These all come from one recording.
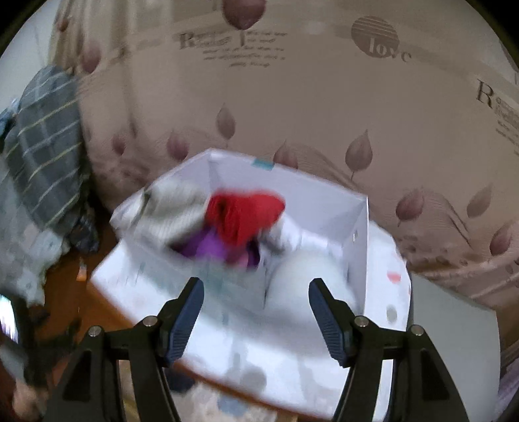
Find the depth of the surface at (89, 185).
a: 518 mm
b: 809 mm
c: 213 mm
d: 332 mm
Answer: b
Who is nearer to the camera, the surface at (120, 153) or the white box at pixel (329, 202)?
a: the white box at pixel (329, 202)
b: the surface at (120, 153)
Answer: a
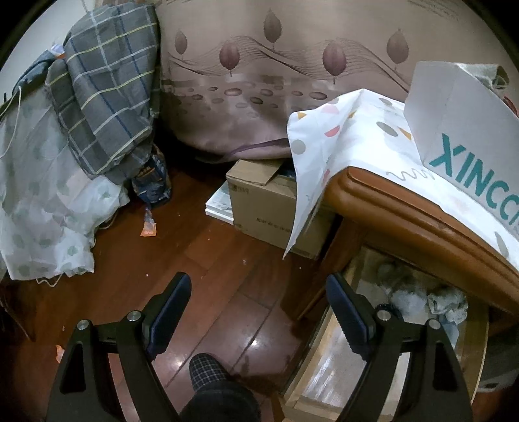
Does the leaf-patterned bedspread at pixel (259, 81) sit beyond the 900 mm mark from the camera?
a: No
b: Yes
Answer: a
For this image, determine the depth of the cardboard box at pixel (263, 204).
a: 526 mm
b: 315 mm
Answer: a
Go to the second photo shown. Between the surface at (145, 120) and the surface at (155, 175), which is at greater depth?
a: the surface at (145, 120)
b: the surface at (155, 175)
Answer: b
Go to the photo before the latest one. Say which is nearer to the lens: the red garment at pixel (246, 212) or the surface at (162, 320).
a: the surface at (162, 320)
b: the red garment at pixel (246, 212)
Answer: a
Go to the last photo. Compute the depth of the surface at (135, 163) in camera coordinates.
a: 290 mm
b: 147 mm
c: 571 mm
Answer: c
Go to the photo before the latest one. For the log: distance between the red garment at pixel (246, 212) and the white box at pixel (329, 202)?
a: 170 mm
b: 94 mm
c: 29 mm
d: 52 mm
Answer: a
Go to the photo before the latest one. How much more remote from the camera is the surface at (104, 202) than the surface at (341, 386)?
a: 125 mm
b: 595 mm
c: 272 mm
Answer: b
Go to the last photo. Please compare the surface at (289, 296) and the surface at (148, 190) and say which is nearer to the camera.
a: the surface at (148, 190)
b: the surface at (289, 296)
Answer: b
